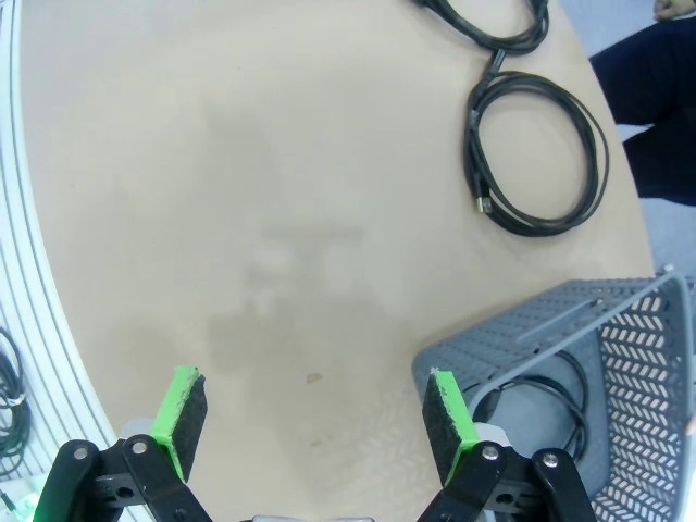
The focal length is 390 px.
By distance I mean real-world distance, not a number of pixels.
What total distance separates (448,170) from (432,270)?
3.45 inches

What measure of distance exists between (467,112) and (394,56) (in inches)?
3.26

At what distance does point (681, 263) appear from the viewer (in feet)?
4.716

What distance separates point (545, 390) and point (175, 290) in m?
0.345

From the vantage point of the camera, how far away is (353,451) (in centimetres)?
31.9

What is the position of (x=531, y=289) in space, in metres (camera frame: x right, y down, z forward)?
(0.171, 0.018, 0.342)

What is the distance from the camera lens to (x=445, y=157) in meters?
0.325

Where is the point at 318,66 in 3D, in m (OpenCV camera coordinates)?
(-0.025, -0.174, 0.306)

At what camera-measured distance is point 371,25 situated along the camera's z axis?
1.023 ft

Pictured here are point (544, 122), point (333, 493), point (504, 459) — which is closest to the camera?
point (504, 459)

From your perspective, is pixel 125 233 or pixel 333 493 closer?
pixel 125 233

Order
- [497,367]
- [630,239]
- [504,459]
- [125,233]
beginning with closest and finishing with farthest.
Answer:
[504,459] < [497,367] < [125,233] < [630,239]

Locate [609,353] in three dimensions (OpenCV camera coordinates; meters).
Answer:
(0.271, 0.086, 0.341)

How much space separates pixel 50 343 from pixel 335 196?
0.414 m

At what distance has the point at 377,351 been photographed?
320 mm

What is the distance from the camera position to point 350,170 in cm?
31.3

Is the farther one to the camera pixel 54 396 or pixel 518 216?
pixel 54 396

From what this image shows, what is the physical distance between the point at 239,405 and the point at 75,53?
360 millimetres

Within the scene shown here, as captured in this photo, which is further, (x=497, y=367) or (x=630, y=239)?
(x=630, y=239)

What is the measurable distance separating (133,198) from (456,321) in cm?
29.0

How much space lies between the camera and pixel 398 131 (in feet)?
1.044

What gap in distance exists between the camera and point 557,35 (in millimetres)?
344

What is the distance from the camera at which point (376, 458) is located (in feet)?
1.058
